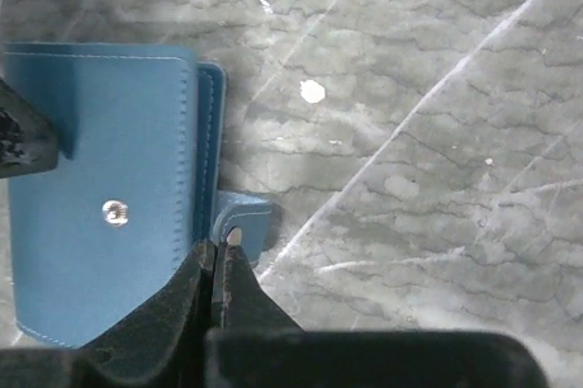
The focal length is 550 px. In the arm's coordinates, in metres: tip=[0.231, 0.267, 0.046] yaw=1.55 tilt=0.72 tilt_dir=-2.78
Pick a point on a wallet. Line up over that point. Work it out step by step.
Wallet: pixel (114, 213)
Going straight down, the gripper lands at: (253, 228)
Error right in the image: about -0.042 m
Error up in the image: about 0.005 m
Image right, in the arm's axes = (cos(yaw), sin(yaw)) = (cos(1.55), sin(1.55)) = (0.021, 1.000)
Image up, in the arm's axes = (-sin(yaw), cos(yaw)) = (-1.000, 0.021)
Move = error right * image right + error up * image up = -0.042 * (0.021, 1.000) + 0.005 * (-1.000, 0.021) = (-0.006, -0.042) m
New position = tip + move = (0.231, 0.267) + (-0.006, -0.042) = (0.225, 0.225) m
Length of the move = sqrt((-0.006)^2 + (-0.042)^2) = 0.042 m
Lined up before moving (within 0.02 m)? 0.042 >= 0.02, so no
